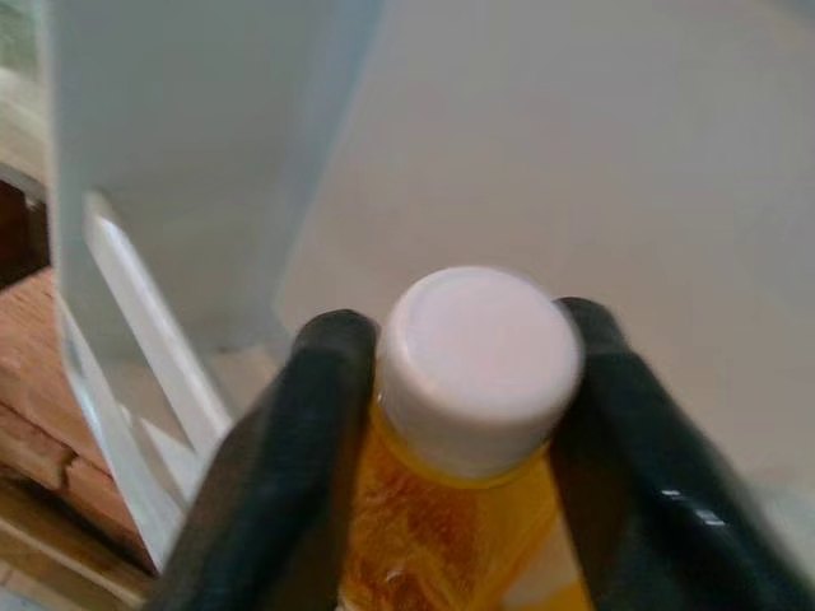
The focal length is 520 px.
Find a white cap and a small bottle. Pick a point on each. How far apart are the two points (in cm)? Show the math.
White cap: pixel (479, 353), depth ≈ 7.0 cm
Small bottle: pixel (456, 527), depth ≈ 9.0 cm
Difference across the image ≈ 3.3 cm
Depth difference = 9.0 - 7.0 = 2.0 cm
Distance = √(difference across the image² + depth difference²) = √(3.3² + 2.0²) = 3.9 cm
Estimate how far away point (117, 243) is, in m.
0.17
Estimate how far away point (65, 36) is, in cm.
14.1
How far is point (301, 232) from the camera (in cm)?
22.7
